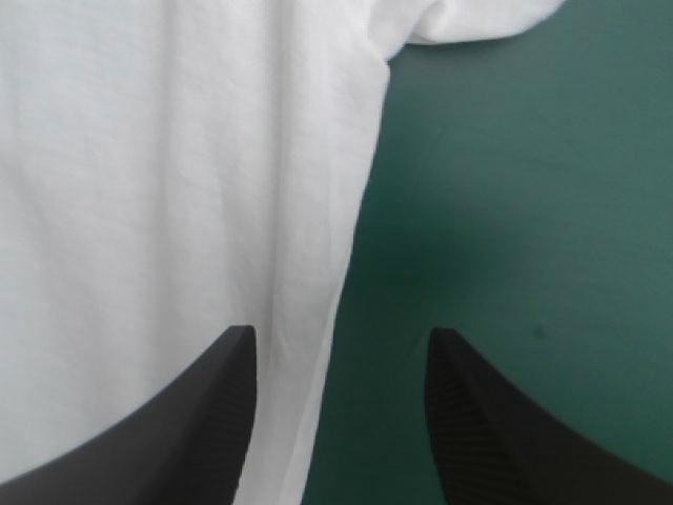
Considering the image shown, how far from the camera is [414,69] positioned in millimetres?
149

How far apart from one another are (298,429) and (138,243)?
0.259 ft

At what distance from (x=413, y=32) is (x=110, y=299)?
12.1 cm

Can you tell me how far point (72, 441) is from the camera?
17.3 cm

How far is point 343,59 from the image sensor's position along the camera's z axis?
0.145m

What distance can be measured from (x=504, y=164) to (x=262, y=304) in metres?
0.085

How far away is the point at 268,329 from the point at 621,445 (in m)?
0.120

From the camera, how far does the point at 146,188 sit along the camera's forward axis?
0.157 metres

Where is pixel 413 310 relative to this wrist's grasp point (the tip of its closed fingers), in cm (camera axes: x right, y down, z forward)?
(2.3, -0.6, 4.1)

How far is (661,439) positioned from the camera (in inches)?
6.60

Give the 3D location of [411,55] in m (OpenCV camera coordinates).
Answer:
(0.022, -0.049, 0.148)

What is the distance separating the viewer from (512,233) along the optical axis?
6.18 inches

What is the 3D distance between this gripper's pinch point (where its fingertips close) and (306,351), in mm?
45

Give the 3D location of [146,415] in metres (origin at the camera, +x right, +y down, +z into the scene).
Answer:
(-0.029, 0.029, 0.081)

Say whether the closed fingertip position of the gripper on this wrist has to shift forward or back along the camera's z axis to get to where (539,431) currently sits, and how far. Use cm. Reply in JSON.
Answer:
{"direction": "back", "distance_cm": 4.4}

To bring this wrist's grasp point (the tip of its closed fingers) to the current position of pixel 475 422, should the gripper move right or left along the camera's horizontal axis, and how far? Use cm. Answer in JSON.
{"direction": "right", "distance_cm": 2.2}

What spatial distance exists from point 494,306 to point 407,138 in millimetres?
59

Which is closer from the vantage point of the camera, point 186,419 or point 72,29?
point 186,419

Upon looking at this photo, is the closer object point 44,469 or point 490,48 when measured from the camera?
point 44,469

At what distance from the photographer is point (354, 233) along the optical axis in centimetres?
15.9

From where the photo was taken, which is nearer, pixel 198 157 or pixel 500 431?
pixel 500 431

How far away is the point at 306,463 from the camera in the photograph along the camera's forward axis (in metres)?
0.174

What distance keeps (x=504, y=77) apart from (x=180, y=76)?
0.302 feet

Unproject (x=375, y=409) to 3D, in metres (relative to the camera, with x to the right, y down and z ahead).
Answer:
(0.013, 0.060, 0.171)

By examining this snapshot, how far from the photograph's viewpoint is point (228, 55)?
0.147 meters
